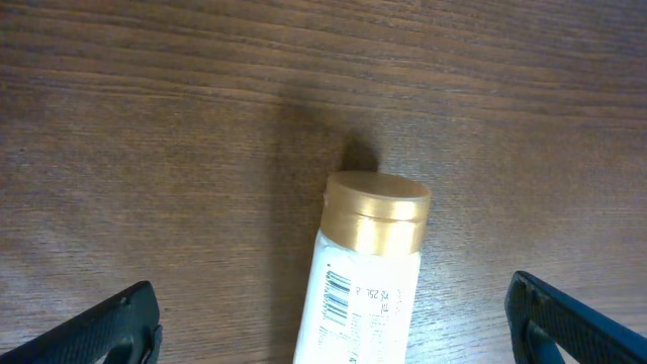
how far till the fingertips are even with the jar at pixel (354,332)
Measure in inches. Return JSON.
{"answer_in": 1.3}

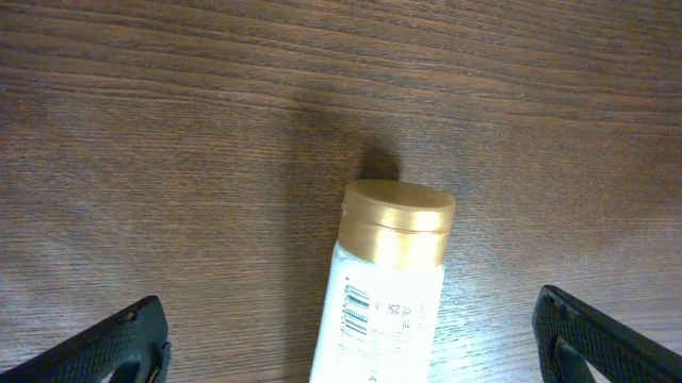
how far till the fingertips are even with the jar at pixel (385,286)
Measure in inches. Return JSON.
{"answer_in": 1.5}

